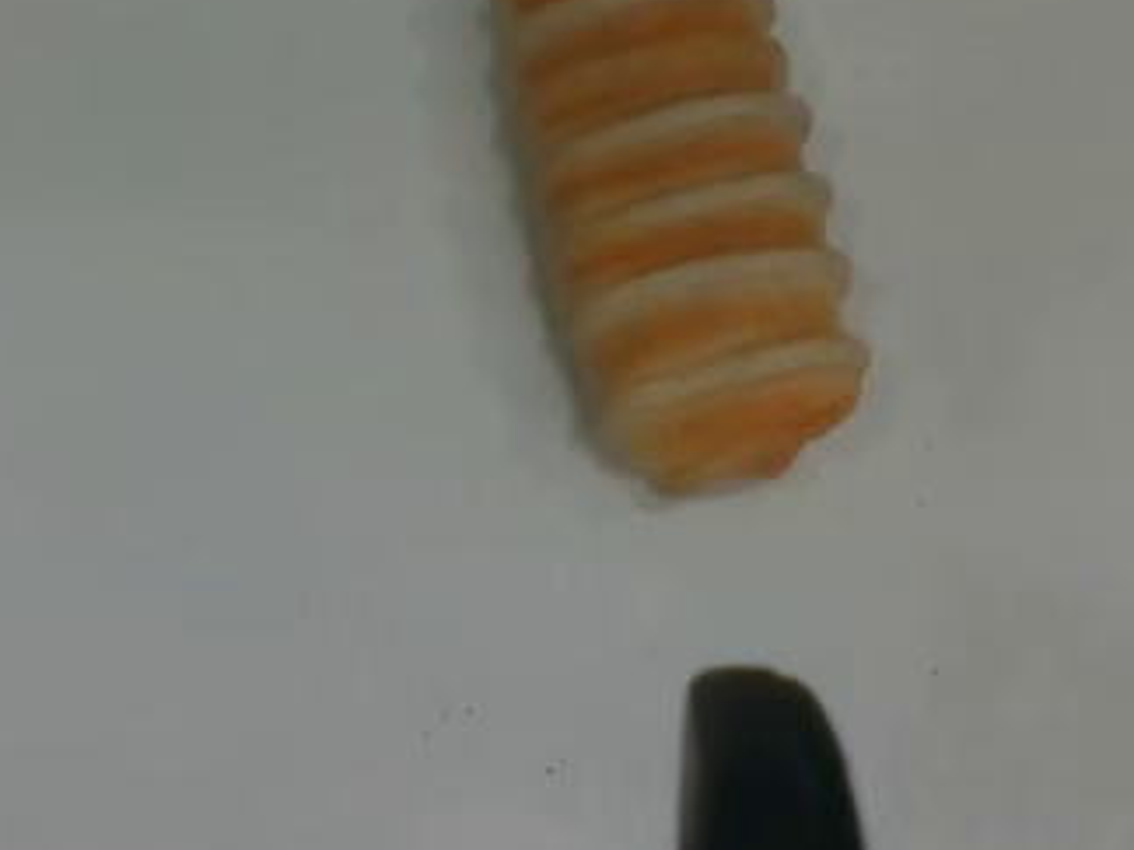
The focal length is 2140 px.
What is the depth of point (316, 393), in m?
0.48
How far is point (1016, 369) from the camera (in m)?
0.49
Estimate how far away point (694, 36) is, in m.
0.47
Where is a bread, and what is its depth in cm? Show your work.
Position in the image: (677, 166)
Endpoints: (524, 199), (807, 135)
Apparent size = √((807 - 524)² + (199 - 135)²) = 290 px
Physical size ≈ 6.4 cm
Distance = focal length · physical size / apparent size = 2140 · 6.4 / 290 = 47.2 cm
